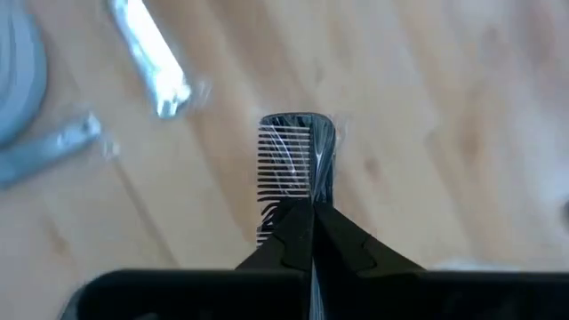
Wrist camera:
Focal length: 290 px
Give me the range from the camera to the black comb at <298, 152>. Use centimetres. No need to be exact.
10 centimetres
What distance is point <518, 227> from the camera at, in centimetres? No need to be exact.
25 centimetres
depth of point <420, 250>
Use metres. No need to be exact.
0.22 metres
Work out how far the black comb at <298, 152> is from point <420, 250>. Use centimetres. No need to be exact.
17 centimetres
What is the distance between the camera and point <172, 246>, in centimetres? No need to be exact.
17 centimetres
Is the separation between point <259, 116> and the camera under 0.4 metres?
yes
